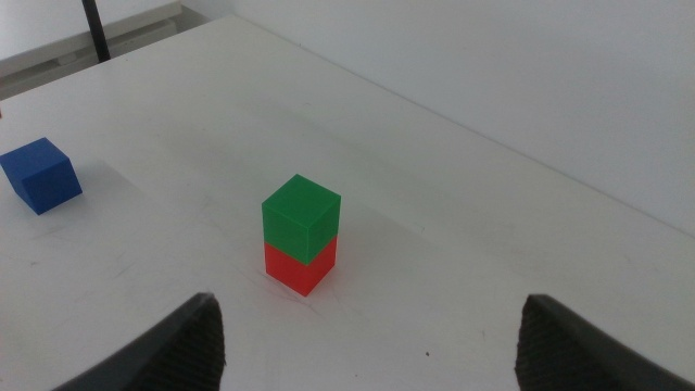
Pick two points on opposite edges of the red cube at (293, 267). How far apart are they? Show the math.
Real size ≈ 6.8 cm
Edges: (266, 270), (334, 265)
Size in pixels = √((334 − 266)² + (270 − 265)²) = 68 px
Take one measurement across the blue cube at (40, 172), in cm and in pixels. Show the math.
Real size ≈ 6.9 cm
Edges: (26, 146), (57, 204)
Size in pixels = √((57 − 26)² + (204 − 146)²) = 66 px
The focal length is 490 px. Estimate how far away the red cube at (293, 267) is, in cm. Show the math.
Depth = focal length × real size ÷ size in pixels = 490 × 6.8 ÷ 68 = 49.0 cm
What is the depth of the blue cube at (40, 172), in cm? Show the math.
Depth = focal length × real size ÷ size in pixels = 490 × 6.9 ÷ 66 = 51.2 cm
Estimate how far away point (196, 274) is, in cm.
48.8
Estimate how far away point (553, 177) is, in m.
0.64
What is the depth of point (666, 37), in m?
0.49
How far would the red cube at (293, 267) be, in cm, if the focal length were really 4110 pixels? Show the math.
Depth = focal length × real size ÷ size in pixels = 4110 × 6.8 ÷ 68 = 411.0 cm
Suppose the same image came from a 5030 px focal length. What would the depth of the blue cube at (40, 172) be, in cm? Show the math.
Depth = focal length × real size ÷ size in pixels = 5030 × 6.9 ÷ 66 = 525.9 cm
